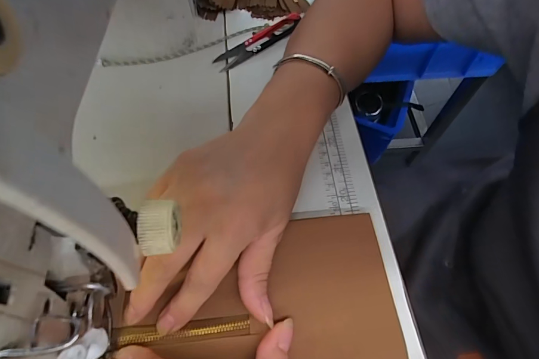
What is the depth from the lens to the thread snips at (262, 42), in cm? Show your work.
Edge pixels: (214, 63), (299, 14)
Physical size across the line of sight: about 10.2 cm
Apparent size = sqrt((299 - 214)^2 + (63 - 14)^2) = 98 px
Focal length: about 340 px
Distance from the camera = focal length * physical size / apparent size = 340 * 10.2 / 98 = 35.4 cm
